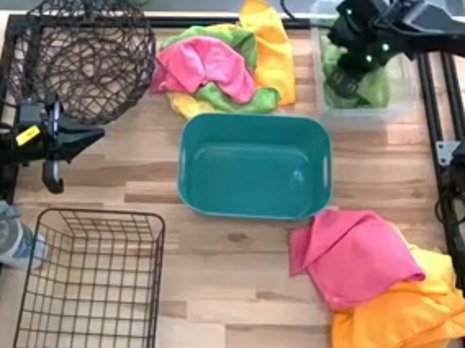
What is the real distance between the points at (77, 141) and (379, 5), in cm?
54.1
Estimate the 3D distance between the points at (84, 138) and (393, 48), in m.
0.532
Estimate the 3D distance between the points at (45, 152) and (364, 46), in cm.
57.2
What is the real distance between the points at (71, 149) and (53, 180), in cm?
8.7
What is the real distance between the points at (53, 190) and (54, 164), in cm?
4.5
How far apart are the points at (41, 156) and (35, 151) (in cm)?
1.9
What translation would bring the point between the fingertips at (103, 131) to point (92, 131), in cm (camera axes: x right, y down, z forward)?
-1.7, 0.0, -0.9
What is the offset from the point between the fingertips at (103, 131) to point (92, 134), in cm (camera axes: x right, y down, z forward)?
-1.7, 0.5, -1.3
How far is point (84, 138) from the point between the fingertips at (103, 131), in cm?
3.6
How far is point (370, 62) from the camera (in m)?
0.925
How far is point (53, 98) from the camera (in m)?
0.900
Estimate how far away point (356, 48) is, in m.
0.922
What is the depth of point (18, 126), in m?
0.870
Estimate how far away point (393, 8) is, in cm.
83.6
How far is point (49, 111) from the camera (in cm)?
90.9
